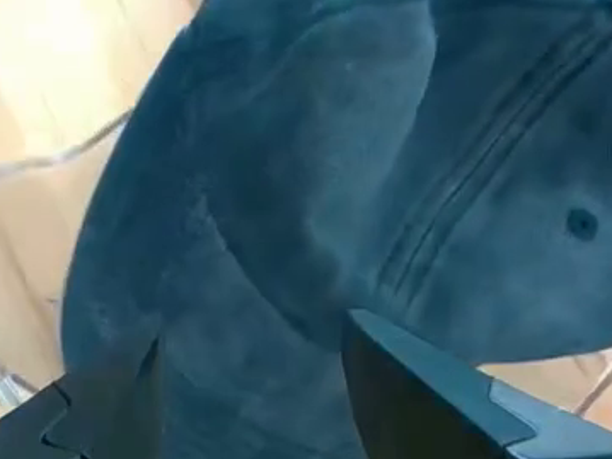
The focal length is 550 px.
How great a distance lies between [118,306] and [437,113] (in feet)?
0.256

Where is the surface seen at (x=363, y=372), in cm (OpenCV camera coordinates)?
(1.0, 2.5, 9.8)

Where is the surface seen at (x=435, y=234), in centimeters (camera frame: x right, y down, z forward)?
(2.6, 0.1, 11.9)

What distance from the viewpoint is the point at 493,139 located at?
4.52 inches

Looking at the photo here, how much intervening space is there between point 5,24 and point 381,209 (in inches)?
10.22

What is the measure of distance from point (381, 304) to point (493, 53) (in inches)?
2.09

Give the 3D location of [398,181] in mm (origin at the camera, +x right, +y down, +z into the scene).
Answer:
(18, -9, 116)

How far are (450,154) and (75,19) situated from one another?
0.820 feet

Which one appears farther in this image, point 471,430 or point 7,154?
point 7,154

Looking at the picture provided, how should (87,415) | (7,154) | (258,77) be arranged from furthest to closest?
(7,154) > (258,77) > (87,415)

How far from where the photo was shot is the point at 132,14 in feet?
0.976

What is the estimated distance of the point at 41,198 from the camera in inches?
10.06

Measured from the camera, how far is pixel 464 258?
0.120m

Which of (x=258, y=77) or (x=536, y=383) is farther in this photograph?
(x=536, y=383)

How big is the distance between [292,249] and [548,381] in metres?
0.216

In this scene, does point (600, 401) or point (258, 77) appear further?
point (600, 401)

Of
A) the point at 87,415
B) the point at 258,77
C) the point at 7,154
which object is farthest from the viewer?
the point at 7,154

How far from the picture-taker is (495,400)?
0.074 m

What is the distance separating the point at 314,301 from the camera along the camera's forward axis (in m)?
0.120

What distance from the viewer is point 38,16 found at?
283 millimetres

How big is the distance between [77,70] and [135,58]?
0.103 feet

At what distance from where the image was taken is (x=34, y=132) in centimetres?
26.5

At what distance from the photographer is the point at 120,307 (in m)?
0.120
